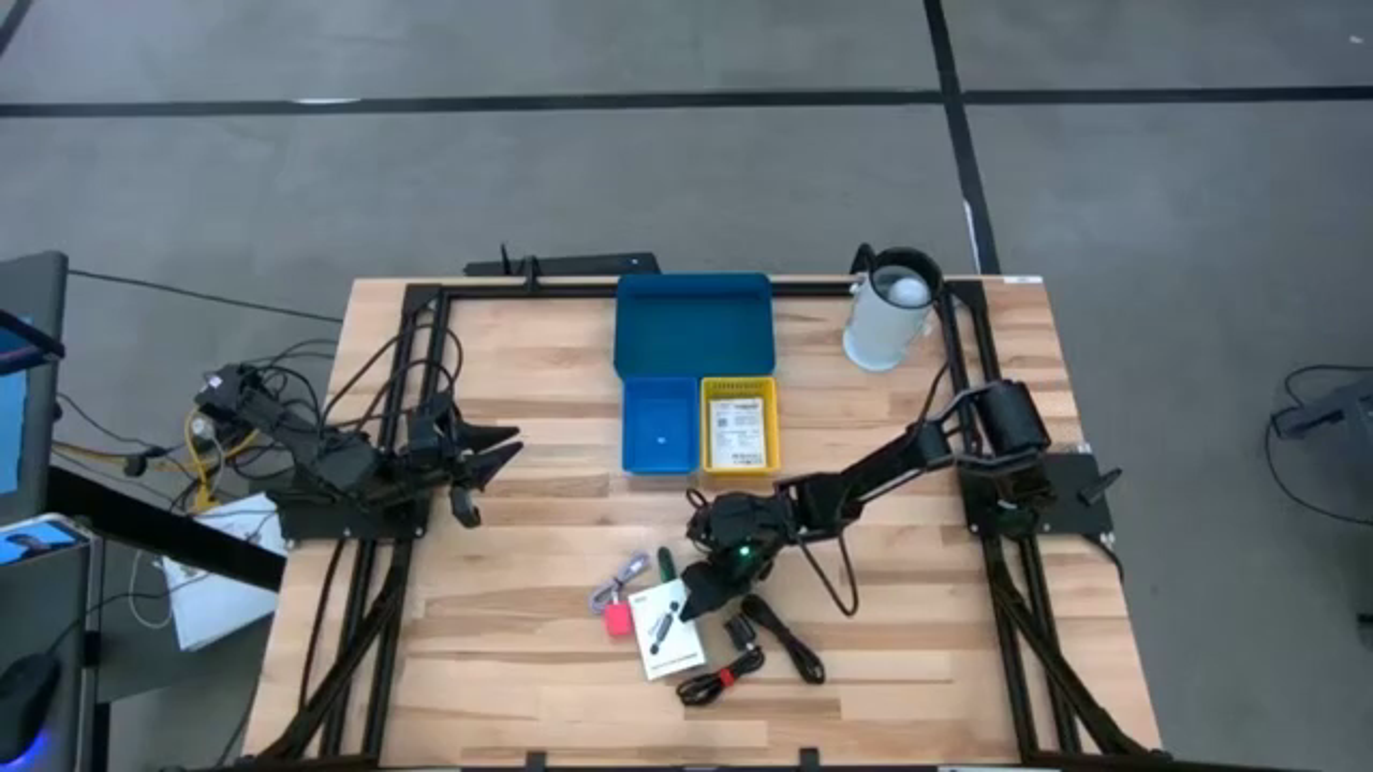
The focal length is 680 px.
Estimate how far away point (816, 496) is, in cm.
83.3
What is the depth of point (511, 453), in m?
0.873
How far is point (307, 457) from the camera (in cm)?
85.3
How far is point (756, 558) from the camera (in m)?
0.877
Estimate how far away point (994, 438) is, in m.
0.690
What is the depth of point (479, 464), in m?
0.847
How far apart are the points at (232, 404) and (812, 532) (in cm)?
76.1
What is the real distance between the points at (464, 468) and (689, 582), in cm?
31.0
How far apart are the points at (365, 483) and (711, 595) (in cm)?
42.6
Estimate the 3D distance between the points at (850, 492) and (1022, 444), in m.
0.195
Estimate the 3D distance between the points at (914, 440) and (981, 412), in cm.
7.3
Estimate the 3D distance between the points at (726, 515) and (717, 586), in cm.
8.9
